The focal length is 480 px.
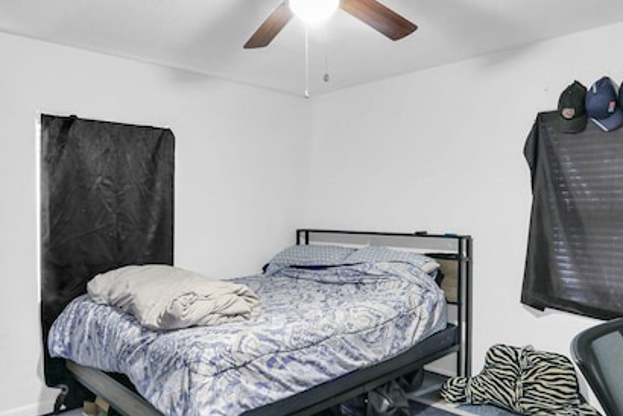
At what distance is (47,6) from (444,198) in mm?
2945

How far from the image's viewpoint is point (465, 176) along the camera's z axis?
12.2ft

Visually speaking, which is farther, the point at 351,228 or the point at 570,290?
the point at 351,228

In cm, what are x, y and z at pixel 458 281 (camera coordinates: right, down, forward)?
(107, 55, 365)

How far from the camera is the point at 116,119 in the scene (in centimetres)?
338

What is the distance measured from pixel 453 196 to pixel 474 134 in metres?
0.48

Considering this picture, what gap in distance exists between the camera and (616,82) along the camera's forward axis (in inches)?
121

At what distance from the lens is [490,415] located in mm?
3165

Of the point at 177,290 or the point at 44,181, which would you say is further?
the point at 44,181

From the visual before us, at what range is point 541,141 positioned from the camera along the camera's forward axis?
332 cm

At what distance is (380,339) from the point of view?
2771 millimetres

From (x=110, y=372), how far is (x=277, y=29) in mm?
1968

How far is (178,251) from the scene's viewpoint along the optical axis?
371 cm

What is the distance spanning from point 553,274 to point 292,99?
2.68 m

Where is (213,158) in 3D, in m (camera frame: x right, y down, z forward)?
(-0.82, -0.41, 3.97)

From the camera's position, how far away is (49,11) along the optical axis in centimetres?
260

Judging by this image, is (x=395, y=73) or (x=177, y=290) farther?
(x=395, y=73)

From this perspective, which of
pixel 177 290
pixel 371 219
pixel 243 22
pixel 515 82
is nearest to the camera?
pixel 177 290

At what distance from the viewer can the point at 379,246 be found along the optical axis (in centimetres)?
402

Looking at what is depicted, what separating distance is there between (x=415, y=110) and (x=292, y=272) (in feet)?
5.41

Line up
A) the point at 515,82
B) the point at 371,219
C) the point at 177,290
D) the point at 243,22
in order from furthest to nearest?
1. the point at 371,219
2. the point at 515,82
3. the point at 243,22
4. the point at 177,290

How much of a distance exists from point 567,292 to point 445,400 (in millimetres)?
1071

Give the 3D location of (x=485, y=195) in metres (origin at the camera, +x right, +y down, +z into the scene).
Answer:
(1.26, -0.09, 3.62)
